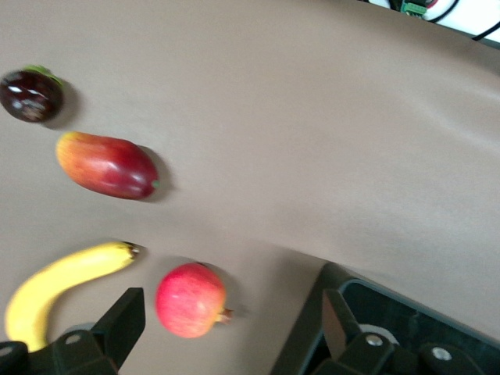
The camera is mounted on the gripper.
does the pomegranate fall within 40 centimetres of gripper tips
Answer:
Yes
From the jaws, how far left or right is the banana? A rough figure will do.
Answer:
Left: 21 centimetres
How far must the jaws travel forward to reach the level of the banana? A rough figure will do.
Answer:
18 centimetres
